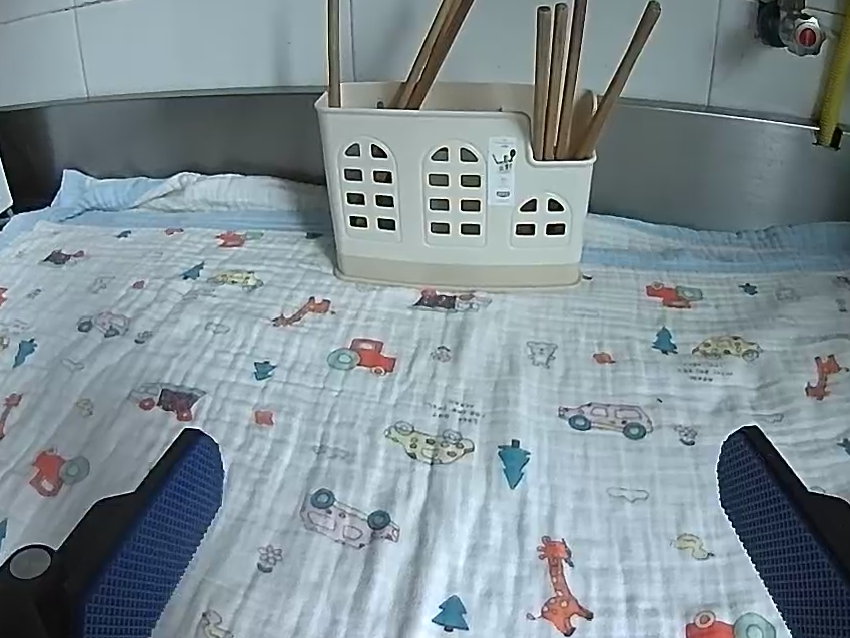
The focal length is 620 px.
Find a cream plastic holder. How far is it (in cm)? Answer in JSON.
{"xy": [437, 191], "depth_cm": 42.9}
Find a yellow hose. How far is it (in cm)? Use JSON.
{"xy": [831, 110], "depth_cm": 49.2}
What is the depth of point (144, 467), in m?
0.309
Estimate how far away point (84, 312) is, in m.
0.430
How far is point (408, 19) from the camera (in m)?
0.524
